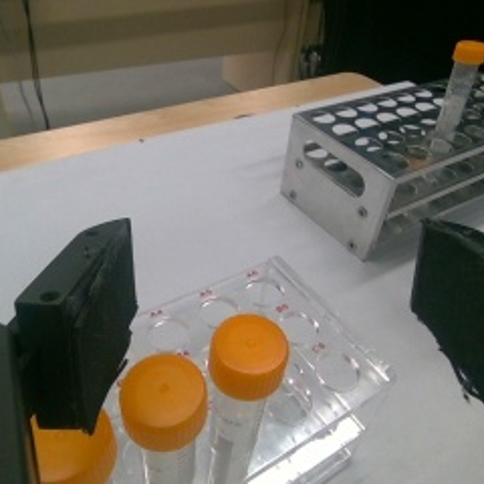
Which half of the photo would a careless crop have to discard to lose the centrifuge tube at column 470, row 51, right or left?
Right.
Which sits closer to the frame's left border: the centrifuge tube or the orange cap at column 249, row 347?
The orange cap.
Would the orange cap at column 249, row 347 need a longer hook than the centrifuge tube to pull it in to the camera?
No.
Subtracting the camera distance of the orange cap at column 249, row 347 from that of the centrifuge tube, is the result negative or positive?
Positive.
